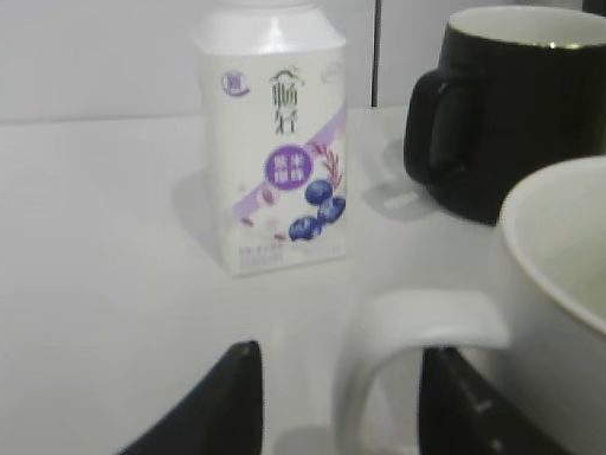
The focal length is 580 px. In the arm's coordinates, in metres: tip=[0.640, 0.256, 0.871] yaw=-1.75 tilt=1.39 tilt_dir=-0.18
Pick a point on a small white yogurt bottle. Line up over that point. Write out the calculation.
Small white yogurt bottle: at (277, 140)
Spot straight below the gripper: below the picture
Gap right in the picture ≈ -0.023 m
Gap up in the picture ≈ 0.119 m
Picture right, in the arm's axes = (cos(yaw), sin(yaw)) = (cos(-1.75), sin(-1.75)) = (-0.178, -0.984)
Picture up, in the arm's axes = (-sin(yaw), cos(yaw)) = (0.984, -0.178)
Move = gap right × picture right + gap up × picture up = -0.023 × (-0.178, -0.984) + 0.119 × (0.984, -0.178) = (0.121, 0.001) m
New position = tip + move = (0.640, 0.256) + (0.121, 0.001) = (0.761, 0.257) m
Distance to move = √(0.121² + 0.001²) = 0.121 m
Already lined up (within 0.02 m)? 0.121 ≥ 0.02, so no
